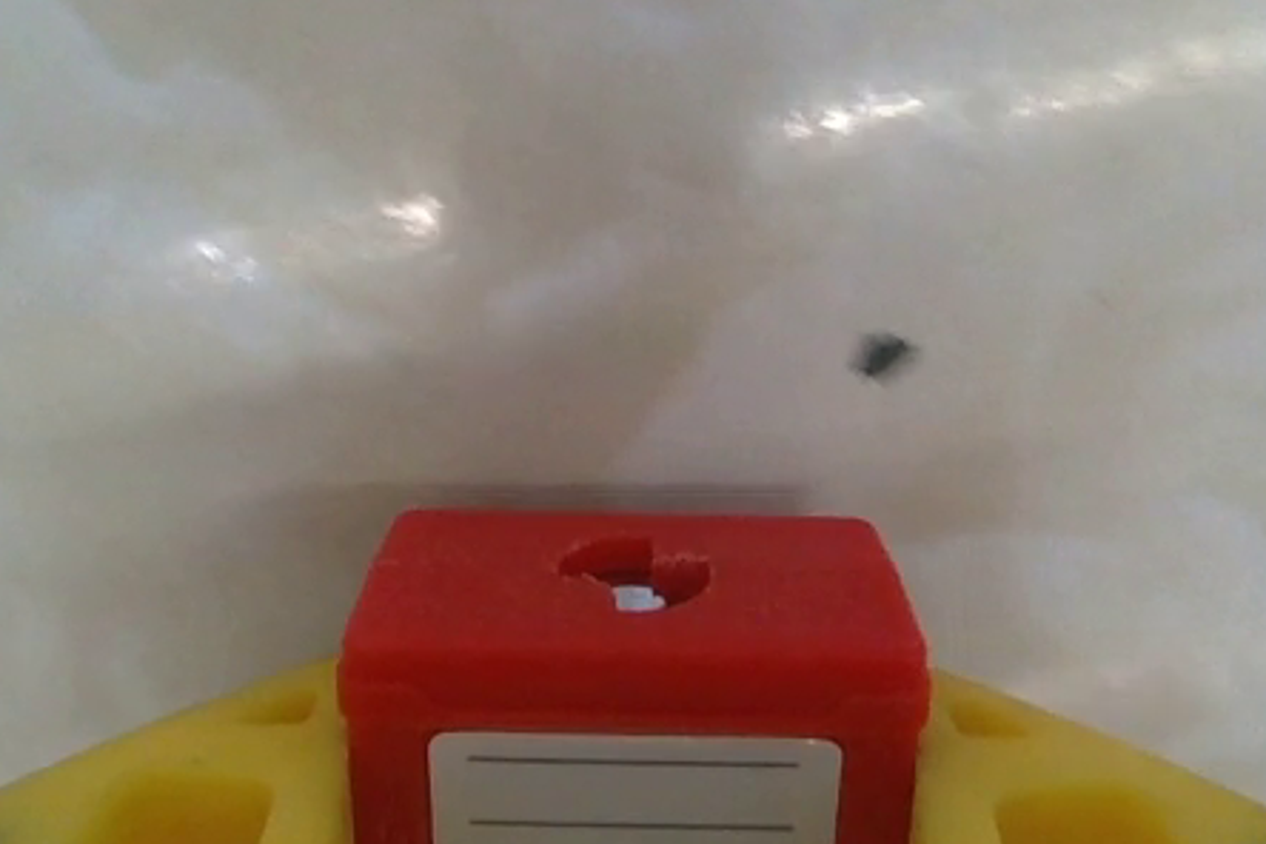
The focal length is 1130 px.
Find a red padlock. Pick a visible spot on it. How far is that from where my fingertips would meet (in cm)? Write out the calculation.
Where the fingertips would meet: pixel (632, 729), depth ≈ 9.4 cm
Red padlock: pixel (637, 768), depth ≈ 7.2 cm
Forward = object depth − fingertip depth = 7.2 − 9.4 = -2.2 cm
Right of the fingertips ≈ 0.0 cm
Down from the fingertips ≈ -0.5 cm
Distance = √(forward² + right² + down²) = √((-2.2)² + 0.0² + (-0.5)²) = 2.3 cm
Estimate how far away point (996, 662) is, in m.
0.099
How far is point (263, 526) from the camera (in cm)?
9.5
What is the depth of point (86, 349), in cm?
9.1
